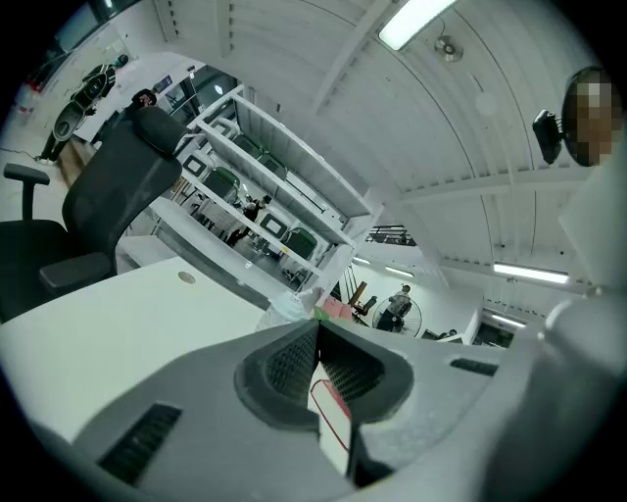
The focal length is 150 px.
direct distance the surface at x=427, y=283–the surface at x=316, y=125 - 4.75 m.
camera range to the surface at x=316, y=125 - 1.83 m.
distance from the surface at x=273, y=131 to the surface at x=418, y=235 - 2.92 m.
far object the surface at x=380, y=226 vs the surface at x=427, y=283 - The surface at x=380, y=226.
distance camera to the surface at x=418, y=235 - 2.54 m.
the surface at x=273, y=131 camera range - 1.21 m.
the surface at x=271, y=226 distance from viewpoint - 1.29 m.
